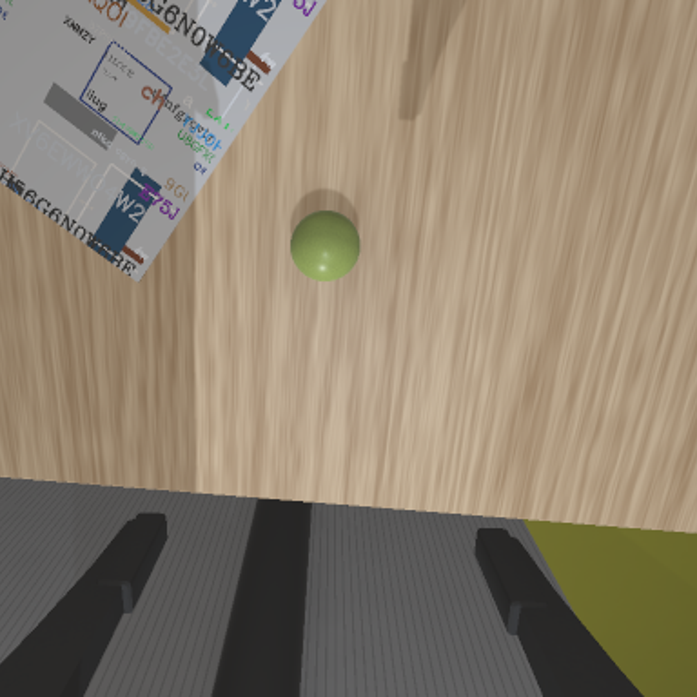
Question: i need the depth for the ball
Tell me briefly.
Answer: From the lens, the ball is about 0.274 meters away.

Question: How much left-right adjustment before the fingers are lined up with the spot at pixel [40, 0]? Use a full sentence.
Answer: The lateral offset of the spot at pixel [40, 0] from the gripper fingertips is 0.157 meters left.

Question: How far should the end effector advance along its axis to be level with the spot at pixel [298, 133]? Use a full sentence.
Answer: Depth-wise, along the approach, the spot at pixel [298, 133] lies in front of the fingers by 0.214 meters.

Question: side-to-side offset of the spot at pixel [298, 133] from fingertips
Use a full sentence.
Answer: The left/right gap between the gripper fingers and the spot at pixel [298, 133] measures 0.017 meters left.

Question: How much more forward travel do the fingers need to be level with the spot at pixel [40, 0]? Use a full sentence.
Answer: Only counting the approach direction, the spot at pixel [40, 0] is forward of the fingertip plane by 0.212 meters.

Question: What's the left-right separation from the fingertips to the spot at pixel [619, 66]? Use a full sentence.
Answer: The TCP must translate sideways to align with the spot at pixel [619, 66], by 0.154 meters right.

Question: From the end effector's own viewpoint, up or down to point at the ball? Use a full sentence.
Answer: To face the ball head-on, the arm should shift in its camera frame up.

